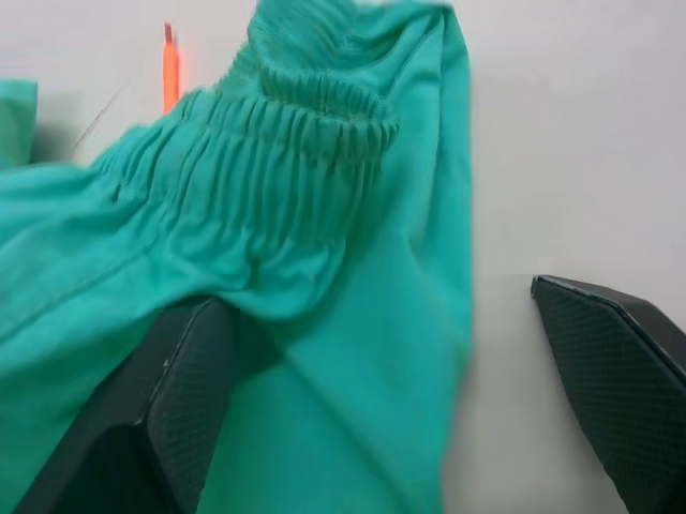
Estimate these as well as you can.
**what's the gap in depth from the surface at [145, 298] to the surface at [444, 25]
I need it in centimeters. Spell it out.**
four centimetres

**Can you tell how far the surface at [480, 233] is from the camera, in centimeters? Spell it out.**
eleven centimetres

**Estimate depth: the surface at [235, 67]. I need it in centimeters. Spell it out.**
ten centimetres

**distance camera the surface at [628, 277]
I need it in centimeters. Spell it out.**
ten centimetres

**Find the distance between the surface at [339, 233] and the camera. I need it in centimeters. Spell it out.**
nine centimetres

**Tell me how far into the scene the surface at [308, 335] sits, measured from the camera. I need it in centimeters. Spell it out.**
nine centimetres

